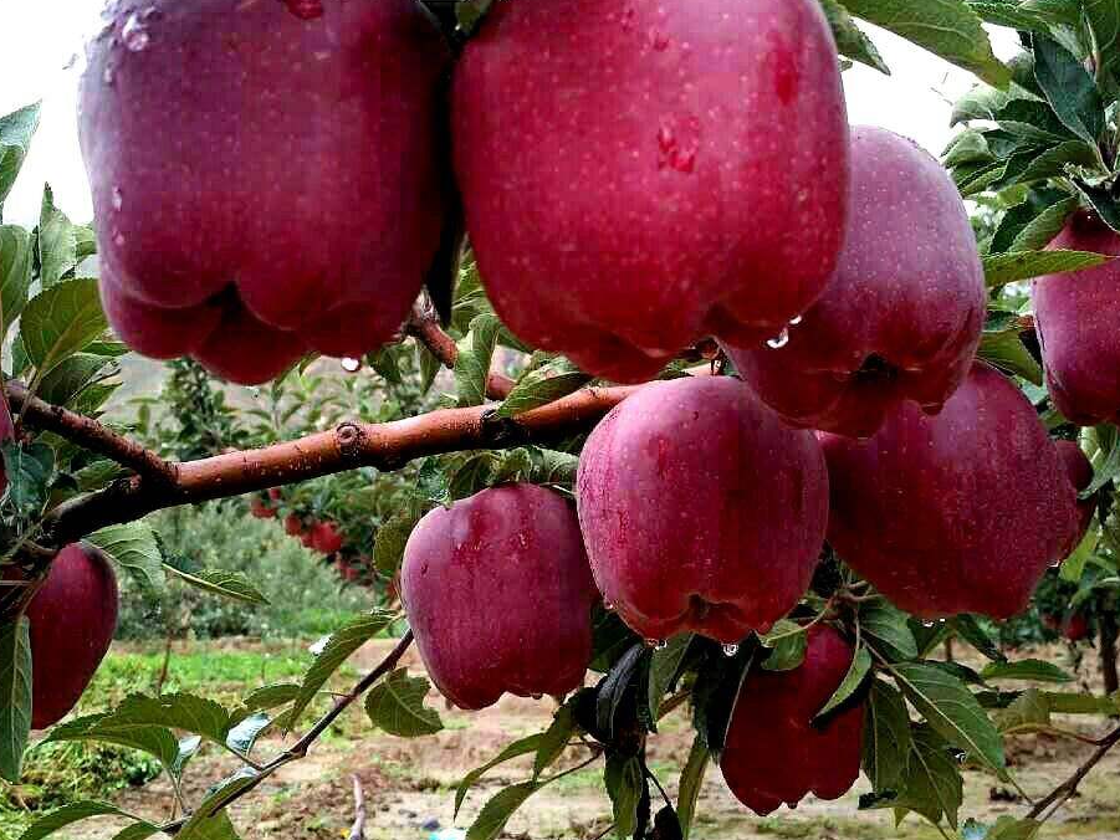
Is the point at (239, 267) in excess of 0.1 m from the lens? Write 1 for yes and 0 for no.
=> 1
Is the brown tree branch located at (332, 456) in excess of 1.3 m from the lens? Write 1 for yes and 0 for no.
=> 0
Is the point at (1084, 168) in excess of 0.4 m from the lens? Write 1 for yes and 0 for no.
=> 1
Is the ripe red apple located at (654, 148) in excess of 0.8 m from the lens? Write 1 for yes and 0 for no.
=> 0
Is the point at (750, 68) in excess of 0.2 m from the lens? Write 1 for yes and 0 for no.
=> 1
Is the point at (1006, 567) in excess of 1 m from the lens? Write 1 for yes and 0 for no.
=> 0
